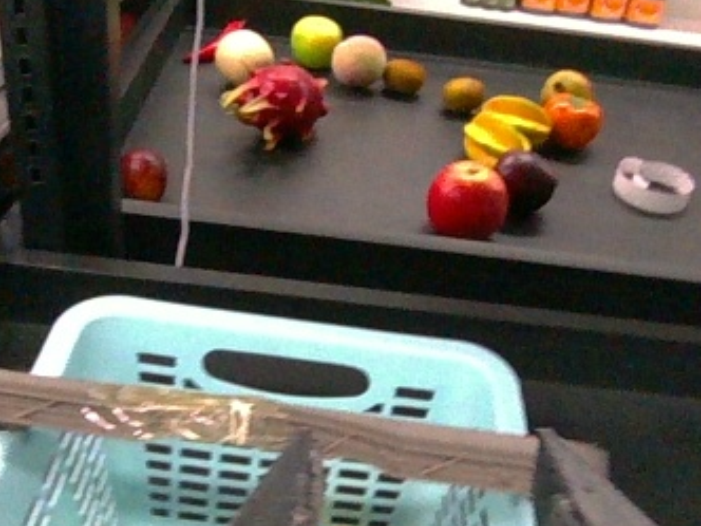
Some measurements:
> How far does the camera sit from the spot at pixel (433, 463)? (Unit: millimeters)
Maybe 311 millimeters.
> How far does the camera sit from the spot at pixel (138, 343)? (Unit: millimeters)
Maybe 540 millimeters.
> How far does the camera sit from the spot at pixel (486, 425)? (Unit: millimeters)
Maybe 512 millimeters.
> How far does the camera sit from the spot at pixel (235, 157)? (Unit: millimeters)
Maybe 1142 millimeters.
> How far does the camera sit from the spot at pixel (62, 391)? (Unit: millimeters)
Maybe 312 millimeters.
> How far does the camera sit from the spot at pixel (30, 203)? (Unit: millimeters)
Maybe 774 millimeters.
